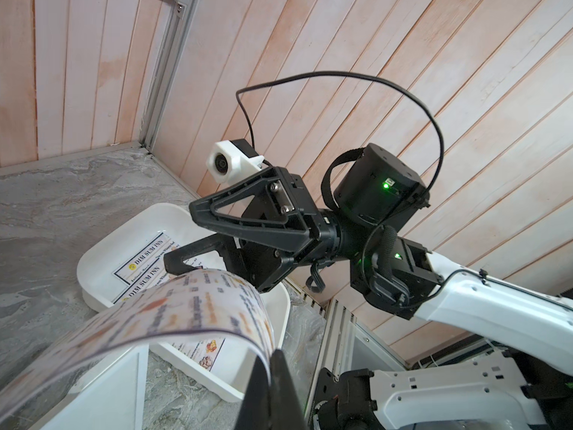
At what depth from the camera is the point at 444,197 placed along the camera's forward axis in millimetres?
580

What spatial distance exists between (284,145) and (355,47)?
0.242 metres

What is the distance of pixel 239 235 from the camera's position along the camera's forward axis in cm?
16.5

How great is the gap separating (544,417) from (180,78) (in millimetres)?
868

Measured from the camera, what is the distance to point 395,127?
1.849ft

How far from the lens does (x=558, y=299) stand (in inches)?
12.29

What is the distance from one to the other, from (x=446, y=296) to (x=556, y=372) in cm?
17.8

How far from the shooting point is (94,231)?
463 mm

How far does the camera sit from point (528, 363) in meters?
0.335

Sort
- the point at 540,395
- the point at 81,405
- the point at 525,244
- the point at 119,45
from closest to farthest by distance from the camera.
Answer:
the point at 81,405 < the point at 540,395 < the point at 119,45 < the point at 525,244

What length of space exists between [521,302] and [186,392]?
455 mm

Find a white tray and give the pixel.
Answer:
[103,261]

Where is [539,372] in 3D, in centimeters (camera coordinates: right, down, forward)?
(30.1, 17.5, 31.9)

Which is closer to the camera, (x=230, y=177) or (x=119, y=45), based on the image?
(x=230, y=177)

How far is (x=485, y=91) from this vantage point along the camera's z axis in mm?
502

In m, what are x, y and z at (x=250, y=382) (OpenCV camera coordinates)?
(-0.011, 0.048, 0.076)

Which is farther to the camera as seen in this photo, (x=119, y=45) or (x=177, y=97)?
(x=177, y=97)

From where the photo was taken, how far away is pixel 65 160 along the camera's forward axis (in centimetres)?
52.6
